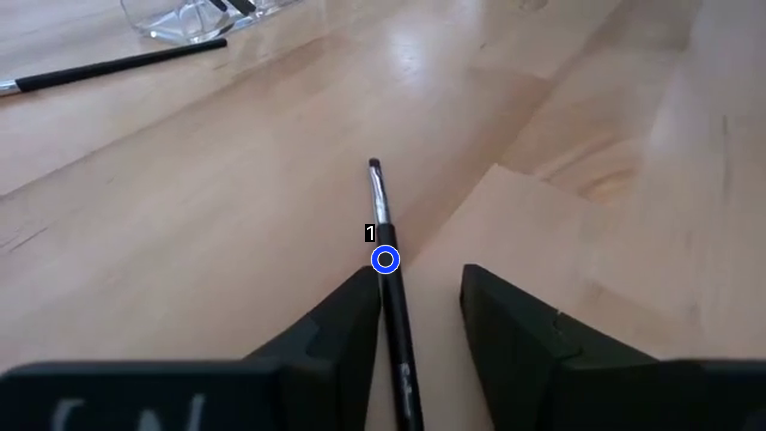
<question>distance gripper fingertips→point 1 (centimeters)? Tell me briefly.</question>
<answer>The gap is 1.3 cm.</answer>
